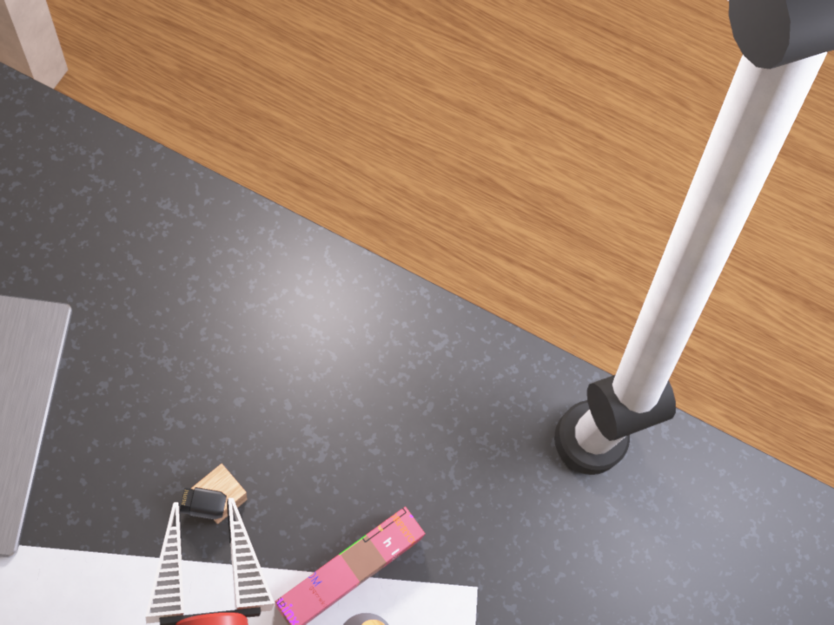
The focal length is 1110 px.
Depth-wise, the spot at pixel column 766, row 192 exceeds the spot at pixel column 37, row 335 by 1.19 m.
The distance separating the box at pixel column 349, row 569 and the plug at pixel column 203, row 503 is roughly 0.25 m.
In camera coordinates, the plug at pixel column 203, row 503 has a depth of 1.05 m.
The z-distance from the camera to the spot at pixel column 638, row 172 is 2.49 m.
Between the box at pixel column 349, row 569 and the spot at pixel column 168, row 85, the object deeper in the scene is the spot at pixel column 168, row 85.
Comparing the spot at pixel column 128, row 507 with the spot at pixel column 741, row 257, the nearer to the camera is the spot at pixel column 128, row 507.
